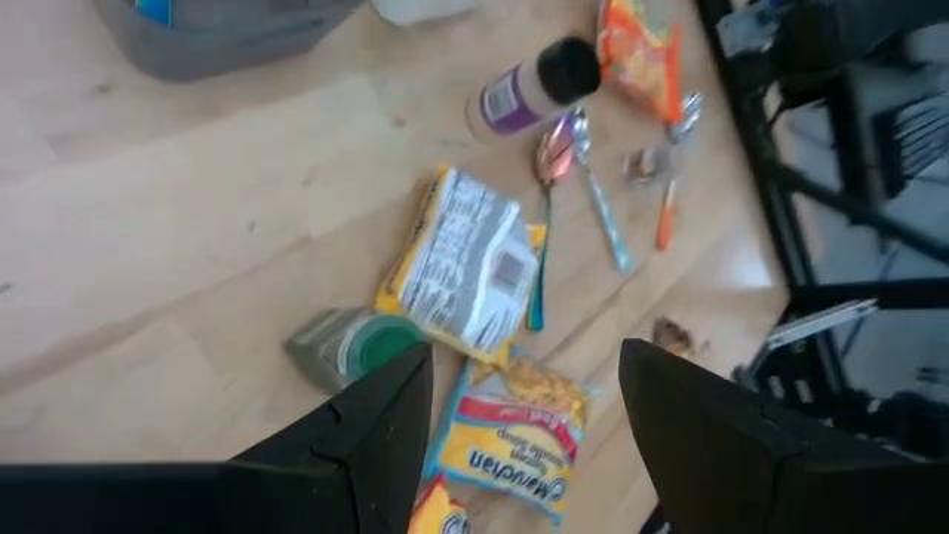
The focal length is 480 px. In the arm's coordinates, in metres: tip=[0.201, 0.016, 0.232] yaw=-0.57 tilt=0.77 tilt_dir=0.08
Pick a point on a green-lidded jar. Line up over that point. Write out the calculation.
Green-lidded jar: pixel (356, 344)
Where the gripper would land: (258, 329)
Error right in the picture ≈ 0.020 m
Error up in the picture ≈ -0.005 m
Picture right, in the arm's axes = (cos(yaw), sin(yaw)) = (cos(-0.57), sin(-0.57)) = (0.842, -0.540)
Picture up, in the arm's axes = (-sin(yaw), cos(yaw)) = (0.540, 0.842)
Move = error right × picture right + error up × picture up = 0.020 × (0.842, -0.540) + (-0.005) × (0.540, 0.842) = (0.014, -0.015) m
New position = tip + move = (0.201, 0.016) + (0.014, -0.015) = (0.215, 0.001) m
Distance to move = √(0.014² + (-0.015)²) = 0.021 m
Already lined up (within 0.02 m)? 0.021 ≥ 0.02, so no
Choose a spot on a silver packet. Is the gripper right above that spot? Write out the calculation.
Silver packet: pixel (461, 267)
Where the gripper would land: (258, 329)
Error right in the picture ≈ 0.125 m
Error up in the picture ≈ 0.042 m
Picture right, in the arm's axes = (cos(yaw), sin(yaw)) = (cos(-0.57), sin(-0.57)) = (0.842, -0.540)
Picture up, in the arm's axes = (-sin(yaw), cos(yaw)) = (0.540, 0.842)
Move = error right × picture right + error up × picture up = 0.125 × (0.842, -0.540) + 0.042 × (0.540, 0.842) = (0.128, -0.032) m
New position = tip + move = (0.201, 0.016) + (0.128, -0.032) = (0.329, -0.016) m
Distance to move = √(0.128² + (-0.032)²) = 0.132 m
Lined up (within 0.02 m)? 0.132 ≥ 0.02, so no
